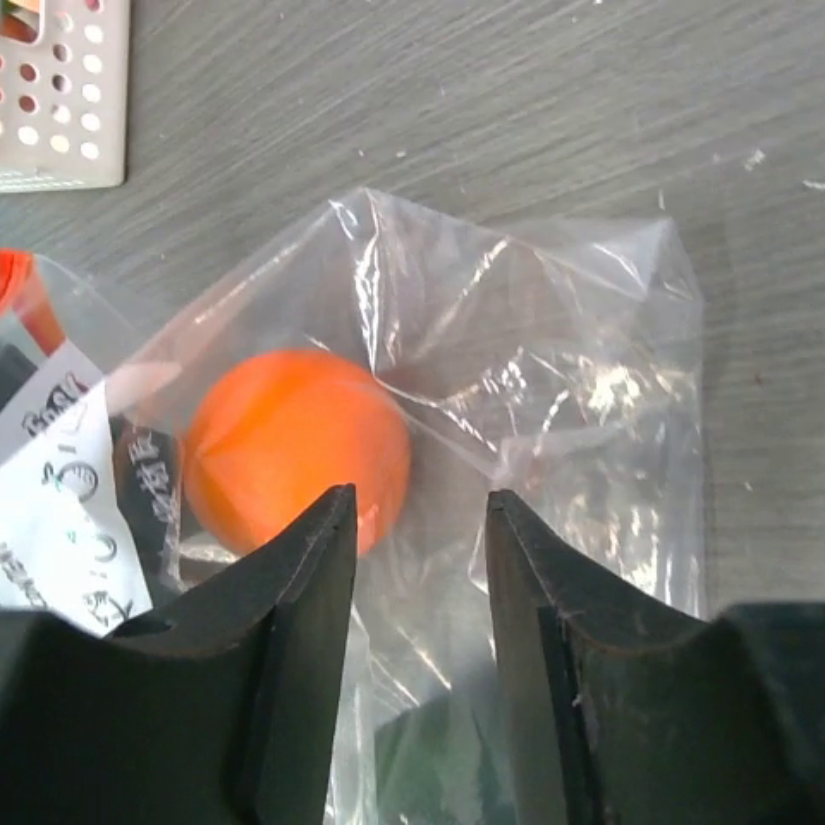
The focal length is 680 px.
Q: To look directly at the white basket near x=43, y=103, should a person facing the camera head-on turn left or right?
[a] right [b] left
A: [a] right
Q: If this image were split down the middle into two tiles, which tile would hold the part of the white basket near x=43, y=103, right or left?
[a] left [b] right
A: [a] left
